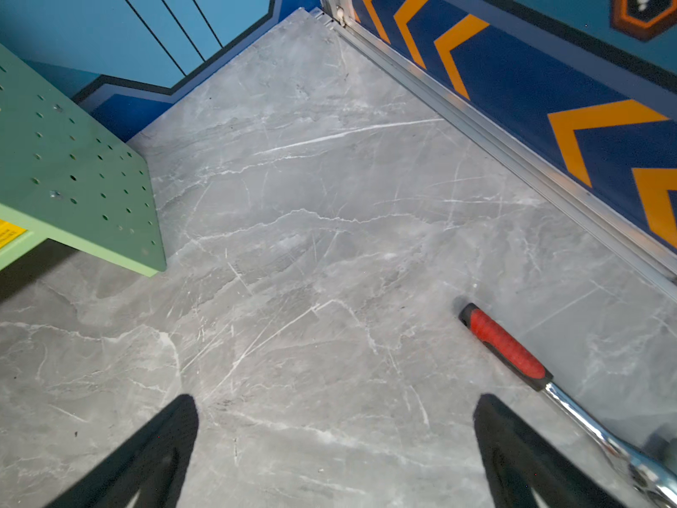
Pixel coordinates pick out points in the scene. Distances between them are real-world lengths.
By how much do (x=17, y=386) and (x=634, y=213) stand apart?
26.90 inches

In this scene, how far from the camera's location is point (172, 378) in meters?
0.287

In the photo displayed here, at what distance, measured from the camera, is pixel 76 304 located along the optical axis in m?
0.357

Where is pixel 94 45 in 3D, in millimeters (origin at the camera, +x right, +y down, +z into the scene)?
(-324, -260, 366)

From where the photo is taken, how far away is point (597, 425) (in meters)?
0.189

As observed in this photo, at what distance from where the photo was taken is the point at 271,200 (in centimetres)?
33.2

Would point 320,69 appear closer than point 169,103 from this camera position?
Yes

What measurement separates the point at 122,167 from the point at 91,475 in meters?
0.395

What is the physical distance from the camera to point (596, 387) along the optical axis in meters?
0.200

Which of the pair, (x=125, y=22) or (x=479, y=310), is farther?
(x=125, y=22)

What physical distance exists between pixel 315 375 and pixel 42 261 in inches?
17.46

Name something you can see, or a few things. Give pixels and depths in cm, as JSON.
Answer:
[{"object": "red-handled ratchet", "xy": [504, 343], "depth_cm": 20.7}]

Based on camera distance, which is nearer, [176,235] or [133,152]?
[176,235]

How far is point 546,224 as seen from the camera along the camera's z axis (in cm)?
24.5

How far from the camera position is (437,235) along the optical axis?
0.266m

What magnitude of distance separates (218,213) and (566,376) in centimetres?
36.2

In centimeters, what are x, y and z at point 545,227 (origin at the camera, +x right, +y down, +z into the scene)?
(17.5, -2.1, 24.4)

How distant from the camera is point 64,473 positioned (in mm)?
283
